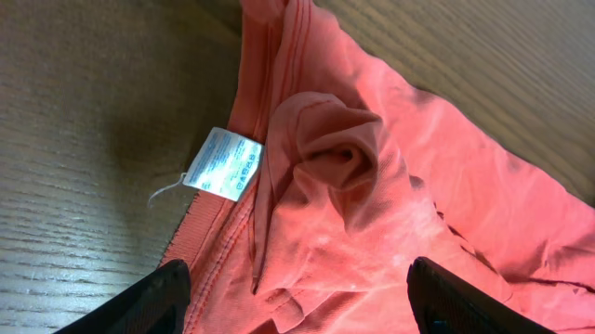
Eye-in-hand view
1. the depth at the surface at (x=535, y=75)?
0.277 m
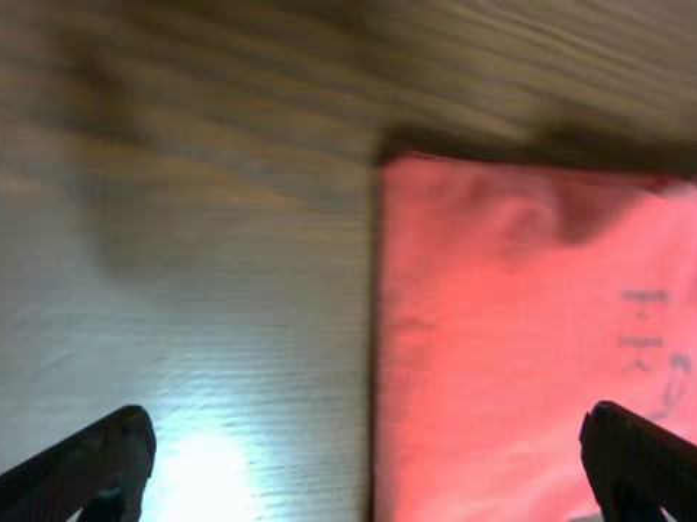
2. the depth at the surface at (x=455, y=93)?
0.201 m
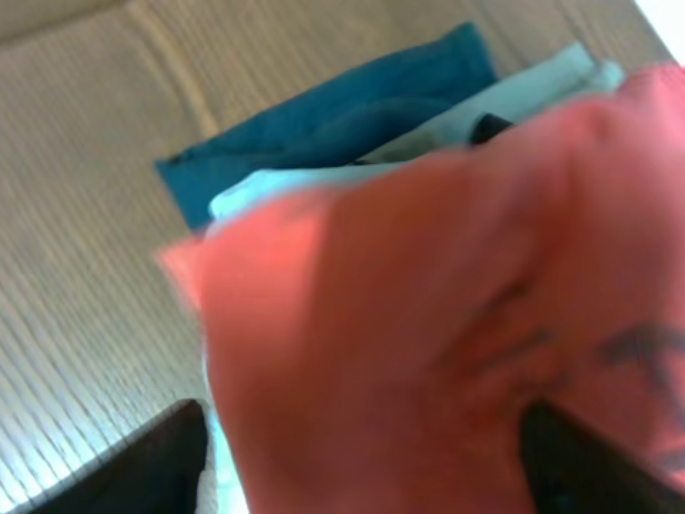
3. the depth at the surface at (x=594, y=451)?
0.066 m
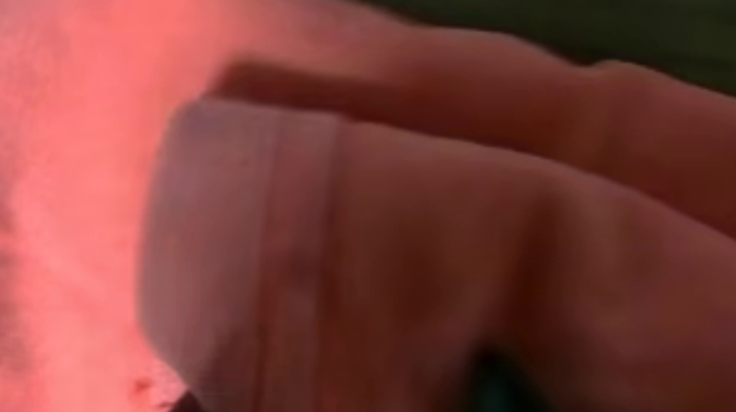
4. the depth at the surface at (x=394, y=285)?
0.090 m
